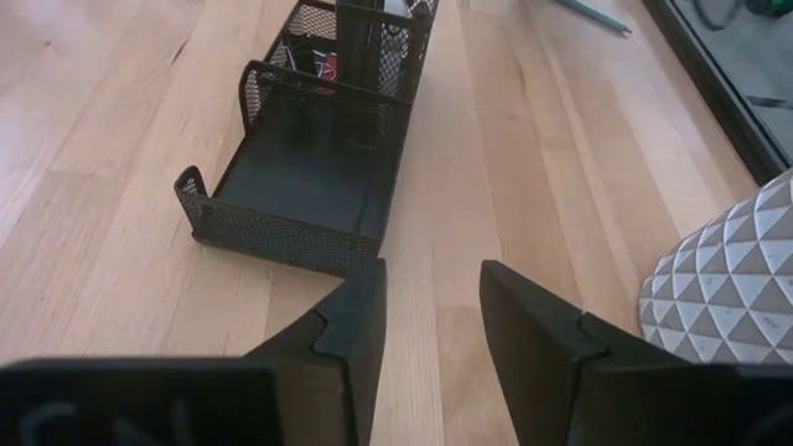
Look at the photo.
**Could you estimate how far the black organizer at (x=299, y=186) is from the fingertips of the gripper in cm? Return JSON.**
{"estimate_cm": 16.8}

